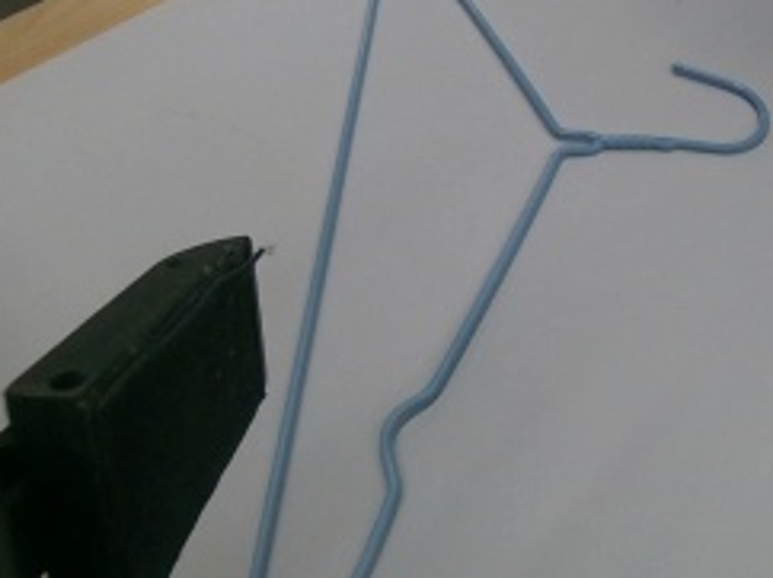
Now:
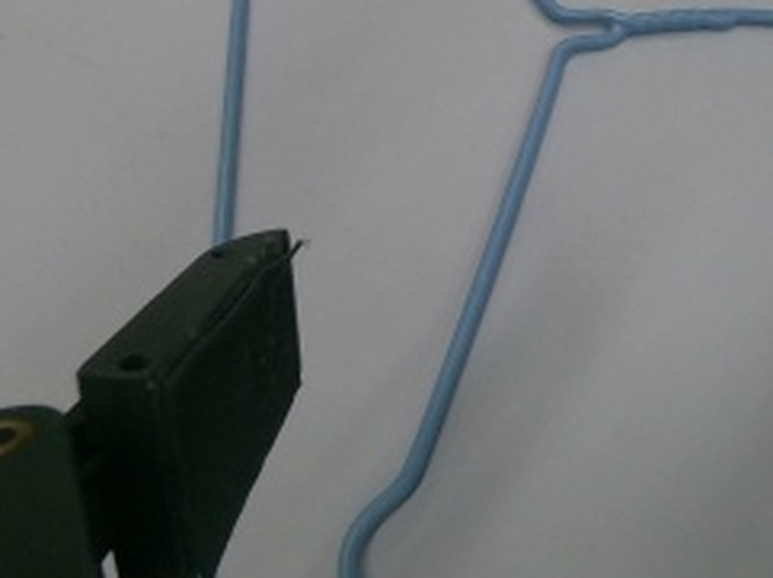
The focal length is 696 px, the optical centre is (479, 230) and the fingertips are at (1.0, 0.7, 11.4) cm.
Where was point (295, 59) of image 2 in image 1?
[383, 147]
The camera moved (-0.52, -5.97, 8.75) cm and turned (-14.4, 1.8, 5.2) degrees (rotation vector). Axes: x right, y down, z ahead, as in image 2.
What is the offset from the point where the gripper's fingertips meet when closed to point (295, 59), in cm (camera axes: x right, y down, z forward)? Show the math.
Match in image 1: (383, 147)
Lens distortion: small
Corrected for the turn = (383, 147) rotated by (14.4, -1.8, -5.2) degrees = (338, -30)
Parallax in y = -30 − 59 = -89 px
Pixels from centre = -30 − 230 = -260 px
Depth = (focal length × move down − pixels from centre × move ahead) ÷ parallax = (696 × (-5.97) − (-260) × 8.75) ÷ (-89) = (-4155.12 − (-2275)) ÷ (-89) = -1880.12 ÷ (-89) = 21.1 cm
Right of the camera = (x − centre x) × depth ÷ focal length = (295 − 479) × 21.1 ÷ 696 = -5.6 cm
Down from the camera = (y − centre y) × depth ÷ focal length = (59 − 230) × 21.1 ÷ 696 = -5.2 cm
Offset = (right, down, depth) − fingertips = (-5.6, -5.2, 21.1) − (1.0, 0.7, 11.4) = (-6.6, -5.9, 9.7) cm
Would the fingertips close on that exact spot? no
